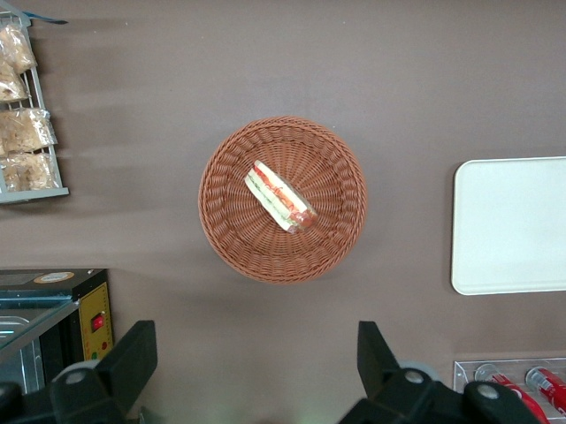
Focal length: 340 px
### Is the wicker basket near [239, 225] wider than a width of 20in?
No.

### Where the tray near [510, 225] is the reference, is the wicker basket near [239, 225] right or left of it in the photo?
Left.

